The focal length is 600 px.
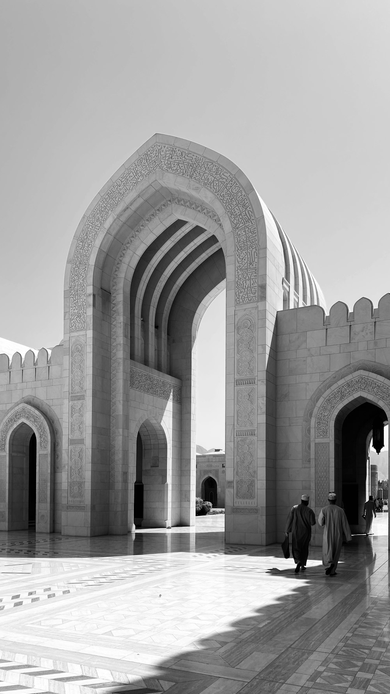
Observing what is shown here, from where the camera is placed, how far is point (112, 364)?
1259cm

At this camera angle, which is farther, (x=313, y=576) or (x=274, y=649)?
(x=313, y=576)

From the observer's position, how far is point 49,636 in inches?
162

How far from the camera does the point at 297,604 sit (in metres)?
5.21

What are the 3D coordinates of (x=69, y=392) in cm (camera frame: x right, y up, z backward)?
(-253, -92, -1210)

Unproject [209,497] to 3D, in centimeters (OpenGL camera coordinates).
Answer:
(66, -695, -2780)

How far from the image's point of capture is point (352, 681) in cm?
327

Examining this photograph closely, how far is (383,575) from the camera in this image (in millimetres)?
6727

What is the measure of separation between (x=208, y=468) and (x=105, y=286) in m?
16.2

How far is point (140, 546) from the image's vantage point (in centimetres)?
996

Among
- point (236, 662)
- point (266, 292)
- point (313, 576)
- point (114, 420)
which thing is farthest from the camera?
point (114, 420)

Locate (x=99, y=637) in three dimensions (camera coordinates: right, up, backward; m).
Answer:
(-0.64, -1.97, -4.06)

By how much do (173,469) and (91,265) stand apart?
5.26 metres

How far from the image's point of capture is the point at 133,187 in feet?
40.3

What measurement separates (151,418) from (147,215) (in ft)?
14.6

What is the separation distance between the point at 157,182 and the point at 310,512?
7642 millimetres

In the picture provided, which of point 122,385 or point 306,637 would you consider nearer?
point 306,637

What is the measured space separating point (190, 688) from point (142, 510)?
41.3 ft

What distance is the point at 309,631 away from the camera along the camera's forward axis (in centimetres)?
431

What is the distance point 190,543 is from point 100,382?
3.67 m

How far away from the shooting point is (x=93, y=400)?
11.8 meters

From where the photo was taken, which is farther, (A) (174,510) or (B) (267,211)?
(A) (174,510)

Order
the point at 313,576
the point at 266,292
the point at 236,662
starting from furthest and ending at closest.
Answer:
1. the point at 266,292
2. the point at 313,576
3. the point at 236,662
